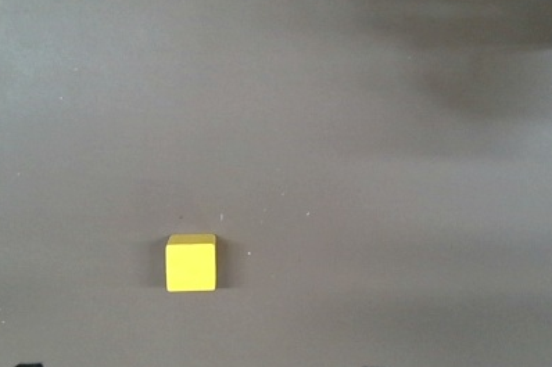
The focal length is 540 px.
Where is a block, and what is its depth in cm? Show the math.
Pixel: (189, 265)
Endpoints: (165, 262), (217, 262)
Size in pixels = 217 − 165 = 52 px
Actual size ≈ 5.2 cm
Depth = focal length × actual size / size in pixels = 540 × 5.2 / 52 = 54.0 cm
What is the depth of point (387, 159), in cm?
57.9
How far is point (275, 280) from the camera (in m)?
0.597
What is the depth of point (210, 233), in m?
0.591
